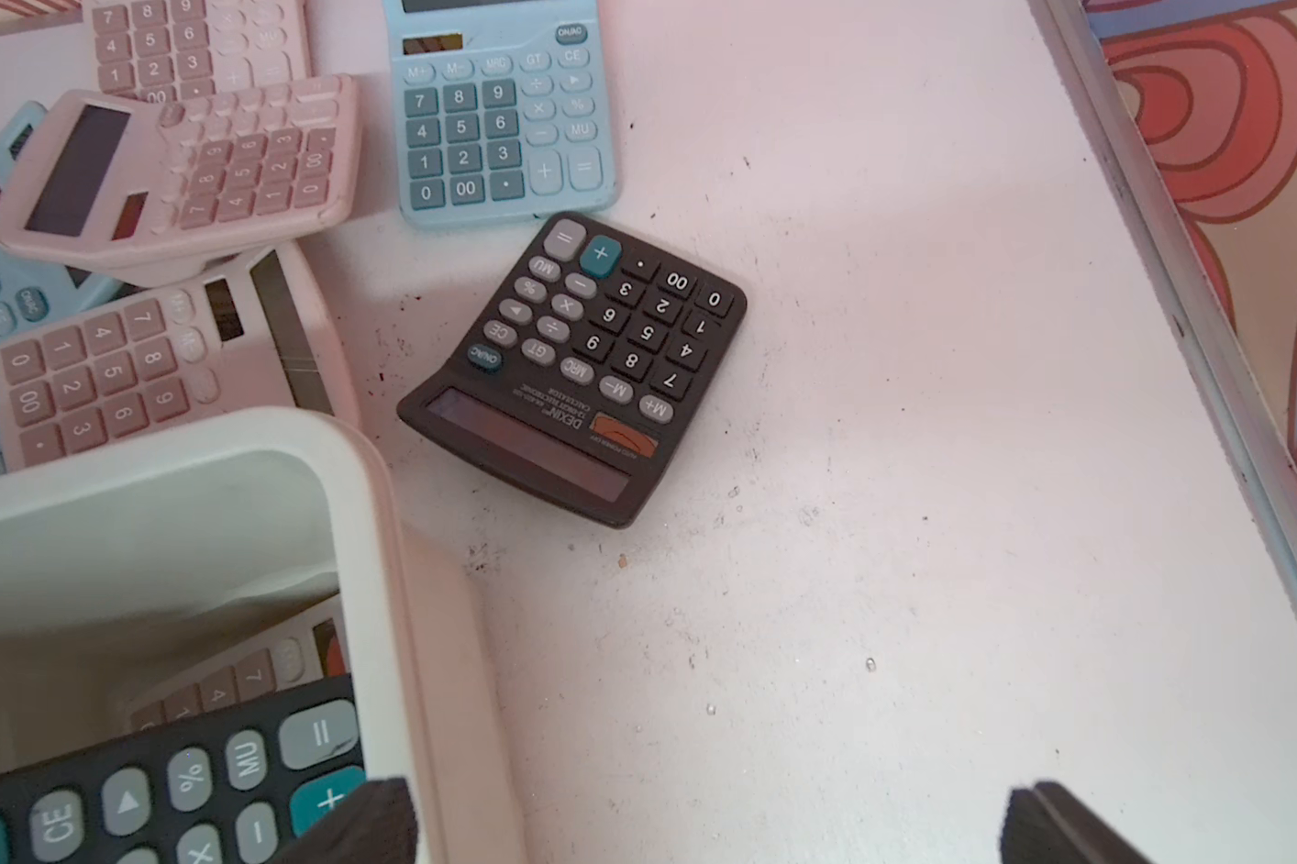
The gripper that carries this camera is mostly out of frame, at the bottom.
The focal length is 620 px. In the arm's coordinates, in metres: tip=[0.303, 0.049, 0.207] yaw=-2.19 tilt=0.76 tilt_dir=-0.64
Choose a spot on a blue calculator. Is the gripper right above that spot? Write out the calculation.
Blue calculator: pixel (491, 5)
Where the gripper would land: (713, 720)
Gap right in the image ≈ -0.132 m
Gap up in the image ≈ 0.358 m
Image right, in the arm's axes = (cos(yaw), sin(yaw)) = (cos(-2.19), sin(-2.19)) = (-0.580, -0.814)
Image up, in the arm's axes = (-sin(yaw), cos(yaw)) = (0.814, -0.580)
Move = gap right * image right + gap up * image up = -0.132 * (-0.580, -0.814) + 0.358 * (0.814, -0.580) = (0.368, -0.100) m
Target = tip + move = (0.303, 0.049) + (0.368, -0.100) = (0.671, -0.051) m
Length of the move = sqrt(0.368^2 + (-0.100)^2) = 0.381 m
Lined up (within 0.02 m)? 0.381 >= 0.02, so no
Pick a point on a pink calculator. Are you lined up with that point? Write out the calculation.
Pink calculator: pixel (149, 188)
Where the gripper would land: (713, 720)
Gap right in the image ≈ -0.281 m
Gap up in the image ≈ 0.229 m
Image right, in the arm's axes = (cos(yaw), sin(yaw)) = (cos(-2.19), sin(-2.19)) = (-0.580, -0.814)
Image up, in the arm's axes = (-sin(yaw), cos(yaw)) = (0.814, -0.580)
Move = gap right * image right + gap up * image up = -0.281 * (-0.580, -0.814) + 0.229 * (0.814, -0.580) = (0.349, 0.096) m
Target = tip + move = (0.303, 0.049) + (0.349, 0.096) = (0.652, 0.145) m
Length of the move = sqrt(0.349^2 + 0.096^2) = 0.362 m
Lined up (within 0.02 m)? 0.362 >= 0.02, so no
